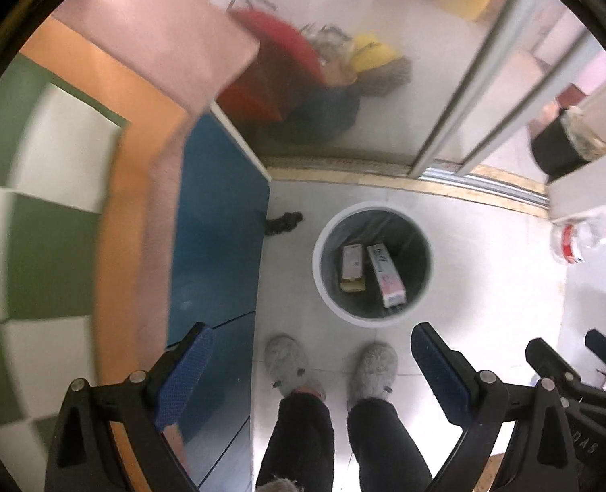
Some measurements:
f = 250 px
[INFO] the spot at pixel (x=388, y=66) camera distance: 12.7 inches
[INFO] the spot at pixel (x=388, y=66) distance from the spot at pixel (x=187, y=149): 14.0 inches
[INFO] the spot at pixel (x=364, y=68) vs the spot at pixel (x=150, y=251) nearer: the spot at pixel (x=150, y=251)
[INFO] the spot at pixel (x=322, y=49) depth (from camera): 12.2 inches
